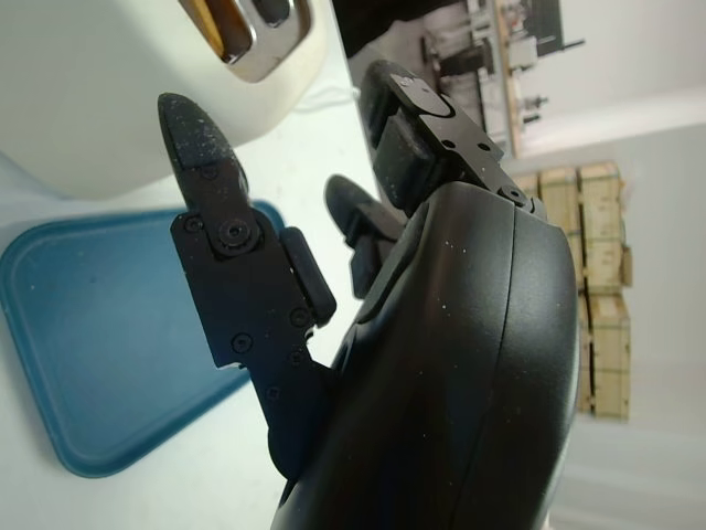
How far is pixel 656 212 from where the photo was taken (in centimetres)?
246.1

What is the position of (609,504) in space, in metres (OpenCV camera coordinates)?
(2.461, 2.250, 2.939)

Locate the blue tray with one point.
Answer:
(100, 331)

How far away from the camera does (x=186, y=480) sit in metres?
0.233

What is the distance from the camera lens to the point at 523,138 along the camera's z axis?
300.5 cm

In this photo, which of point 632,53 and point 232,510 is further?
point 632,53

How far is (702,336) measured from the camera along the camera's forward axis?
7.848 feet

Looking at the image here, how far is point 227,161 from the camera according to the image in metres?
0.085

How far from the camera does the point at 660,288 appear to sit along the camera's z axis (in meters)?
2.515

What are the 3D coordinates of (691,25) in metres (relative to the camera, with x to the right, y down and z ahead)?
(2.489, -1.659, 2.192)

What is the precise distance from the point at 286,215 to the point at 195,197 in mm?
274

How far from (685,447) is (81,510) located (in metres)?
4.002

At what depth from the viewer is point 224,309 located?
74mm

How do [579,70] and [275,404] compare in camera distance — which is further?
[579,70]

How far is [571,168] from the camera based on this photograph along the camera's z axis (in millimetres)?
2783

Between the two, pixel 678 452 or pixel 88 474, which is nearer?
pixel 88 474

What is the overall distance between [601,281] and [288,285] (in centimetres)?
338.0

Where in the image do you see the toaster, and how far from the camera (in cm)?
(121, 88), 11.6 cm

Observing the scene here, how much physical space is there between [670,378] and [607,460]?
0.964 metres
